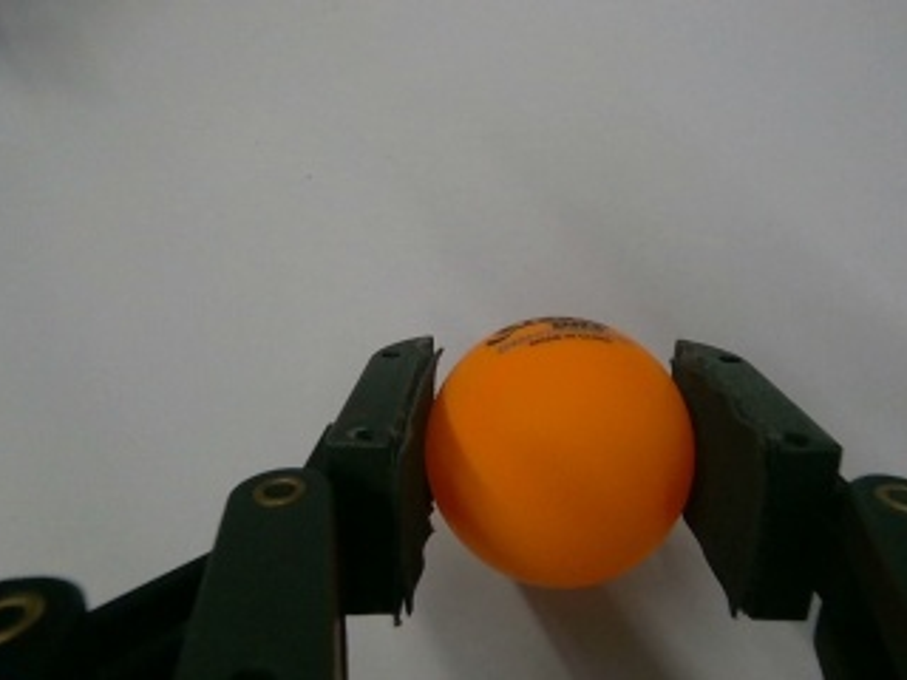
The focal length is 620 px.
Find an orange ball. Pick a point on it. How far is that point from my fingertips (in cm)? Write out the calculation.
Where the fingertips would meet: pixel (540, 375), depth ~ 11.2 cm
Orange ball: pixel (556, 432), depth ~ 7.2 cm
Forward = object depth - fingertip depth = 7.2 - 11.2 = -4.0 cm
Right of the fingertips ~ -0.1 cm
Down from the fingertips ~ 0.4 cm
Straight-line distance = sqrt(forward**2 + right**2 + down**2) = sqrt((-4.0)**2 + (-0.1)**2 + 0.4**2) = 4.0 cm
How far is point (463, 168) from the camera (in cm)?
16.7
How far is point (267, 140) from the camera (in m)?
0.180
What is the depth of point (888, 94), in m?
0.163
